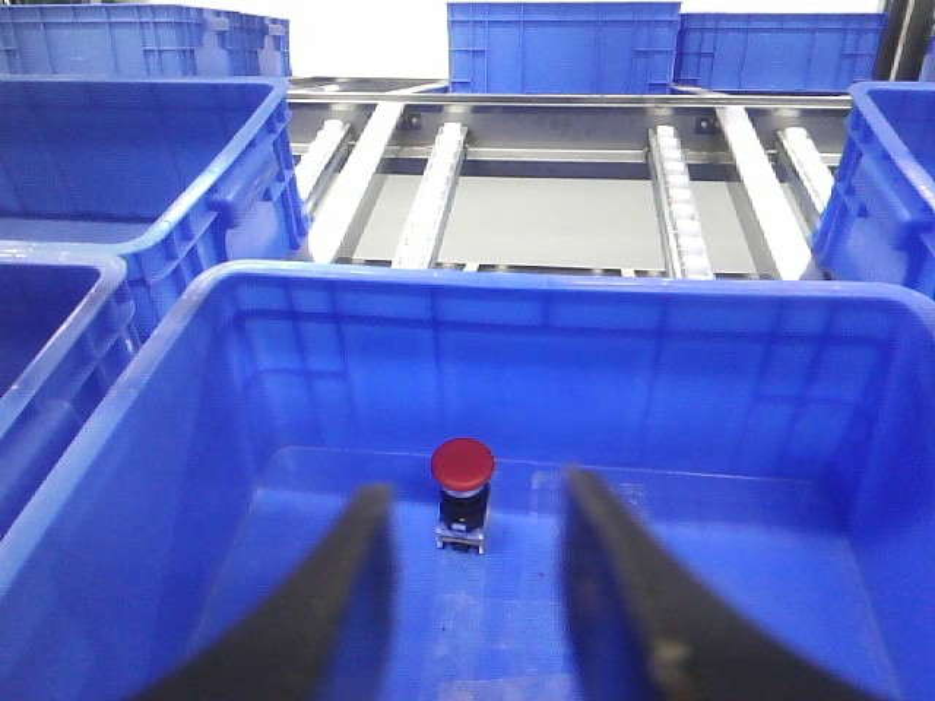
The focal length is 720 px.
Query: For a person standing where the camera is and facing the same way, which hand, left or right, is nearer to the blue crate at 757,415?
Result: right
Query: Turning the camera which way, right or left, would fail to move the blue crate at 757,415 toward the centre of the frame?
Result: left
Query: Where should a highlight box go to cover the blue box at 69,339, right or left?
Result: left
